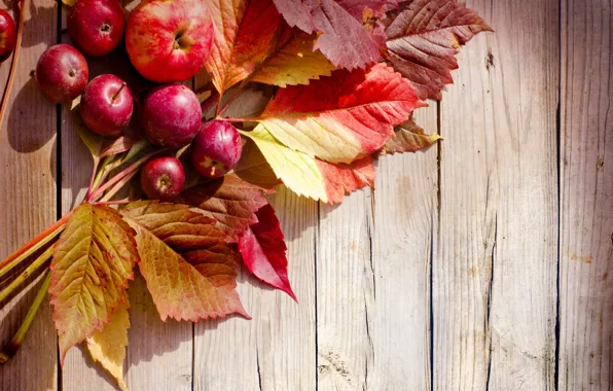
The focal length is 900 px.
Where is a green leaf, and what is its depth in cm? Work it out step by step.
Pixel: (91, 272)
Edges: (62, 360), (107, 208)
Apparent size = √((107 - 62)² + (360 - 208)²) = 159 px
True size ≈ 9.1 cm
Depth = focal length · true size / apparent size = 900 · 9.1 / 159 = 51.5 cm
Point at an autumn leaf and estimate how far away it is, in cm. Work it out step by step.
Pixel: (340, 113)
Edges: (258, 130), (417, 99)
Apparent size = √((417 - 258)² + (130 - 99)²) = 162 px
True size ≈ 9.9 cm
Depth = focal length · true size / apparent size = 900 · 9.9 / 162 = 55.0 cm
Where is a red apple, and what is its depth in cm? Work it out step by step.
Pixel: (171, 115)
Edges: (167, 146), (176, 84)
Apparent size = √((176 - 167)² + (146 - 84)²) = 63 px
True size ≈ 3.6 cm
Depth = focal length · true size / apparent size = 900 · 3.6 / 63 = 51.4 cm
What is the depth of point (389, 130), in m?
0.55
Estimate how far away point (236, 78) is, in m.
0.54
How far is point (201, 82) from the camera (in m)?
0.56
